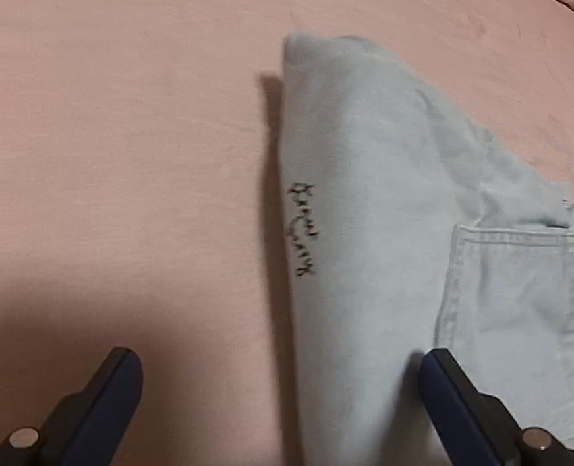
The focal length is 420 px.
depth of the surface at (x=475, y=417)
3.1 inches.

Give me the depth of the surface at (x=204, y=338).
Close to 5.2 inches.

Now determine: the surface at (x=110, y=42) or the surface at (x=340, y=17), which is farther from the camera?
The more distant is the surface at (x=340, y=17).

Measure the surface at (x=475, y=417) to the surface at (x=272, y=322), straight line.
Best guess: 3.2 inches.

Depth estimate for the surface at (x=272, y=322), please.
It's about 5.7 inches away.

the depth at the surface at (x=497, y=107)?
11.0 inches.

